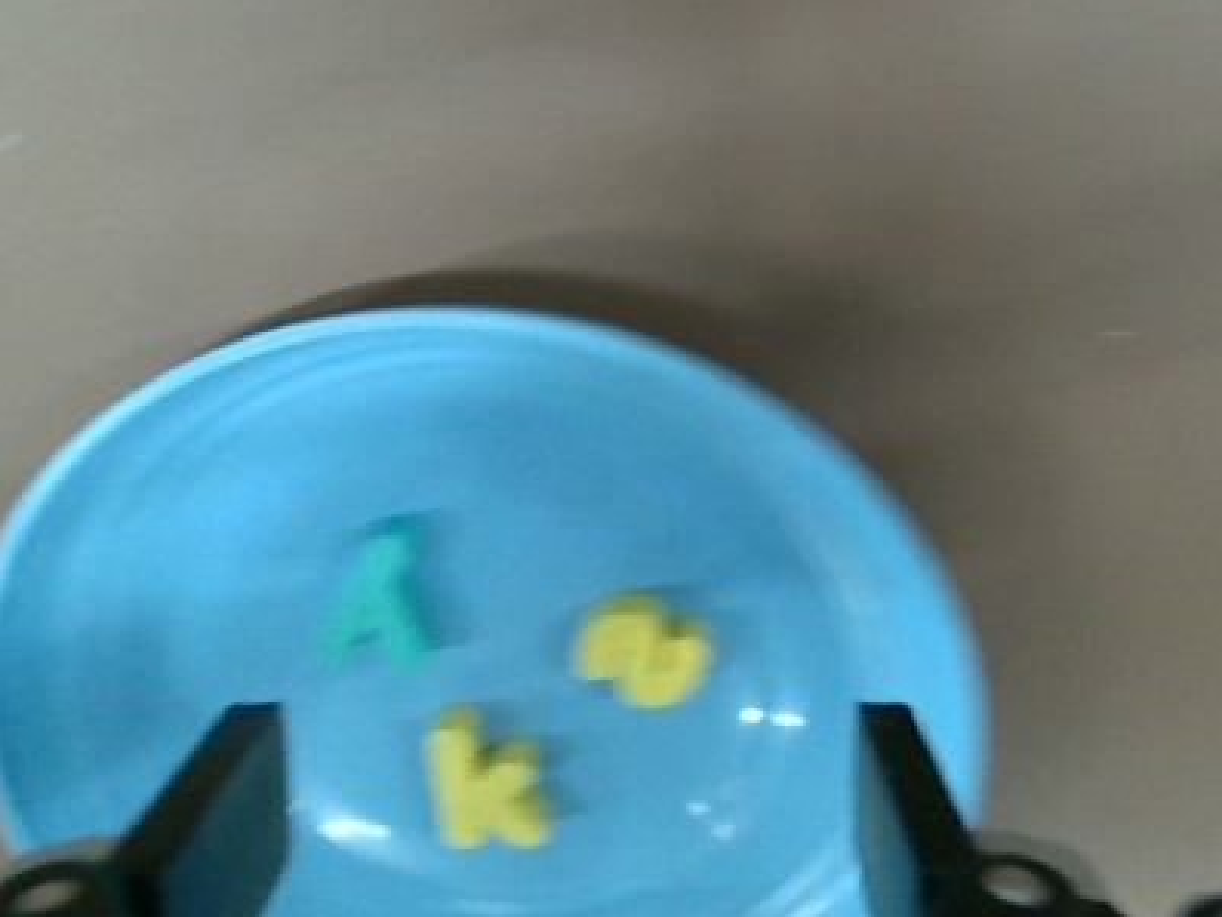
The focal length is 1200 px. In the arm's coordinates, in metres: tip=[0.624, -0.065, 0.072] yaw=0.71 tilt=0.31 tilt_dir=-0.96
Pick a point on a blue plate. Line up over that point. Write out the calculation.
Blue plate: pixel (546, 466)
Going straight down, the gripper lands at: (603, 475)
Error right in the image ≈ -0.011 m
Error up in the image ≈ 0.002 m
Image right, in the arm's axes = (cos(yaw), sin(yaw)) = (cos(0.71), sin(0.71)) = (0.758, 0.652)
Image up, in the arm's axes = (-sin(yaw), cos(yaw)) = (-0.652, 0.758)
Move = error right · image right + error up · image up = -0.011 · (0.758, 0.652) + 0.002 · (-0.652, 0.758) = (-0.010, -0.006) m
Goal = tip + move = (0.624, -0.065) + (-0.010, -0.006) = (0.614, -0.071) m
Distance to move = √((-0.010)² + (-0.006)²) = 0.012 m
Already lined up (within 0.02 m)? 0.012 < 0.02, so yes
